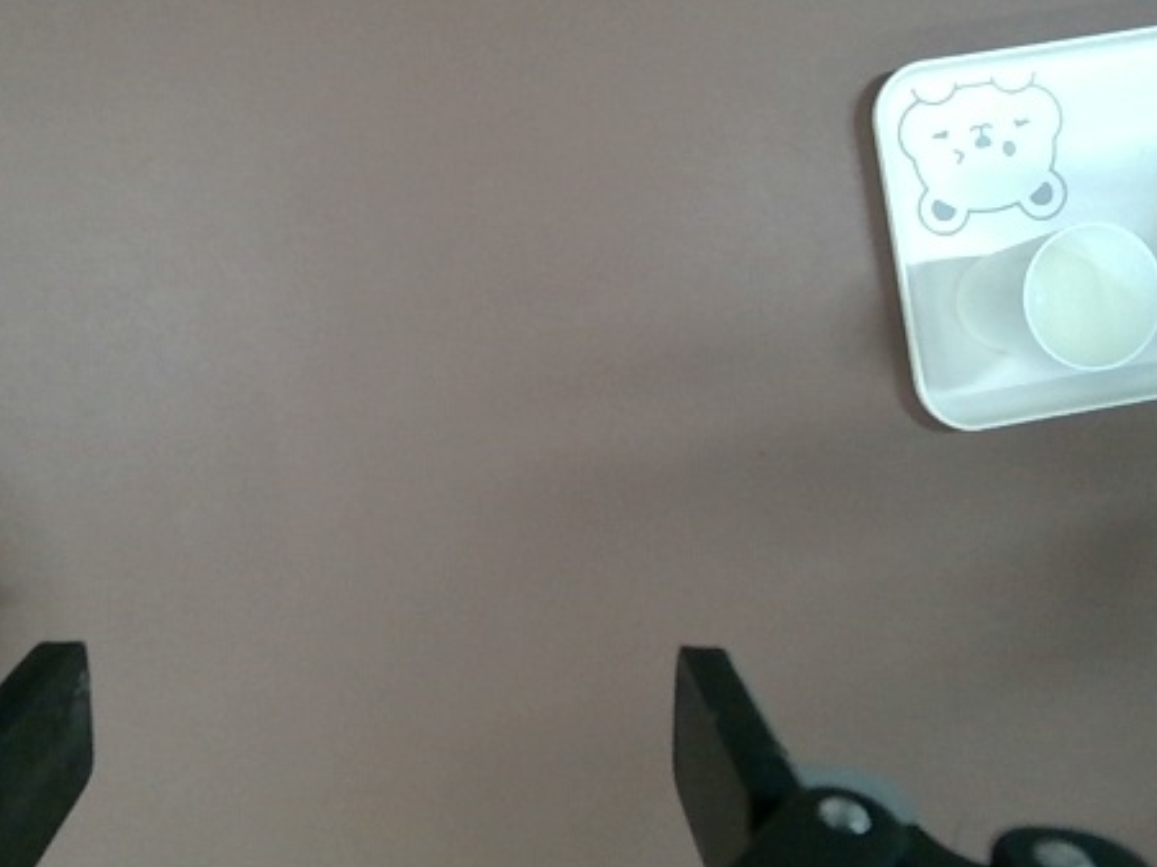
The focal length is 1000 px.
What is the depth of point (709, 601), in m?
0.588
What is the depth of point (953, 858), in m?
0.105
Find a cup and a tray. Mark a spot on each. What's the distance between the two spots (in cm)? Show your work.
Cup: pixel (1078, 293), depth ≈ 51.1 cm
Tray: pixel (1130, 126), depth ≈ 59.9 cm
Difference across the image ≈ 13.7 cm
Depth difference = 59.9 - 51.1 = 8.8 cm
Total distance = √(difference across the image² + depth difference²) = √(13.7² + 8.8²) = 16.3 cm
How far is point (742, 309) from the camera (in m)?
0.591
